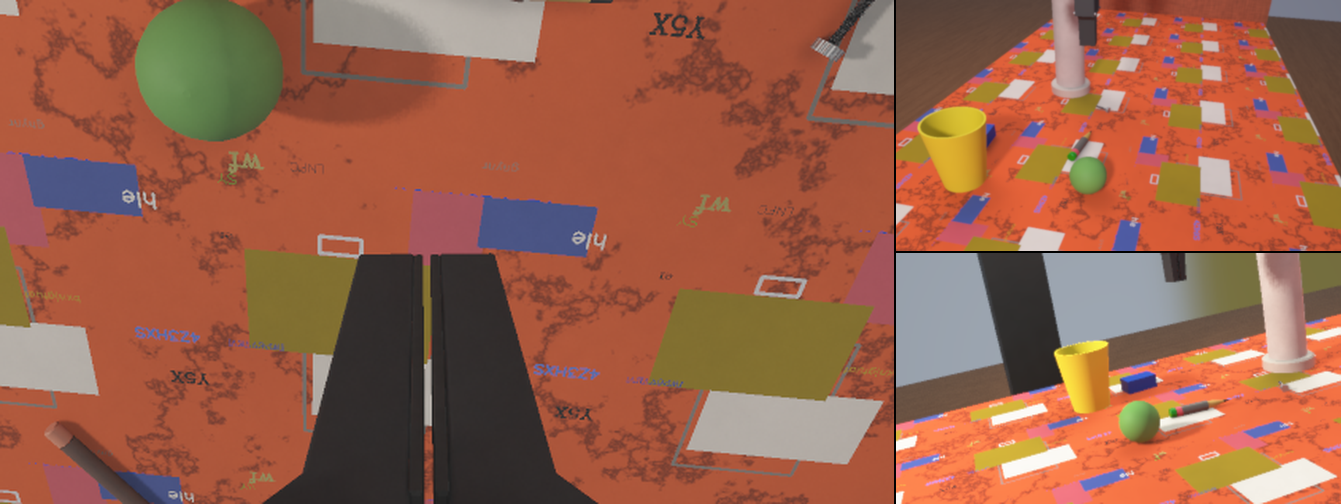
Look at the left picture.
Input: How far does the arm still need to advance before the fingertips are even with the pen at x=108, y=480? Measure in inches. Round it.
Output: Around 8 inches
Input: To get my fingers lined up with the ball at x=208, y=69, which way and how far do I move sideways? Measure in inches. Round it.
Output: Left 3 inches
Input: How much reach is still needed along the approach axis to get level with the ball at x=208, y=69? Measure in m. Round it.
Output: Around 0.15 meters
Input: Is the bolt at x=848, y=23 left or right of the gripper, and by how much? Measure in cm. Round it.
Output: Right 17 centimeters
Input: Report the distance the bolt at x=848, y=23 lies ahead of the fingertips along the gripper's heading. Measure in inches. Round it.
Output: Around 7 inches
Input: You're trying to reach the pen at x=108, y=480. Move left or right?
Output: Left
